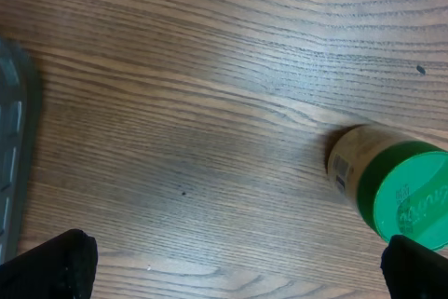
fingers to the jar forward along the approach axis = 75mm.
the jar lateral side vs the fingertips = Right.
